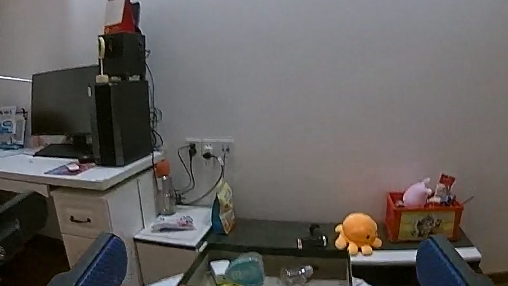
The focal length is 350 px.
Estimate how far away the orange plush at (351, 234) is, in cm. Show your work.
True size: about 15.7 cm
Edge pixels: (338, 234), (377, 234)
Size in the image = 377 - 338 = 39 px
Depth = focal length * true size / size in the image = 350 * 15.7 / 39 = 140.9 cm
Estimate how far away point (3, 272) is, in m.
1.59
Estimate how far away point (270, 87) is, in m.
1.57
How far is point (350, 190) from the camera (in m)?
1.58
